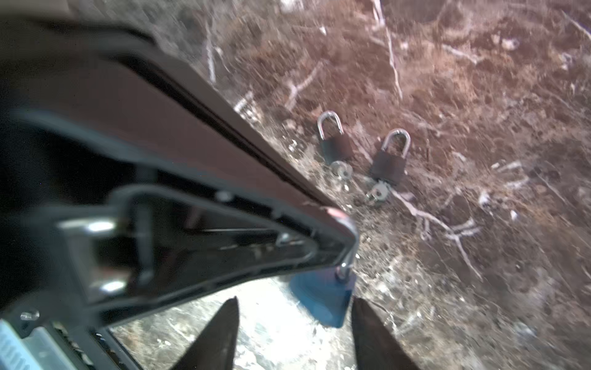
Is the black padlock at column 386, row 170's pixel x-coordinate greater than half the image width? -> Yes
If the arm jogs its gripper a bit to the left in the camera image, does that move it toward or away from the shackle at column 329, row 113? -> Away from
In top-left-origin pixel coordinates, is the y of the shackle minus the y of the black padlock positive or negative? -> Negative
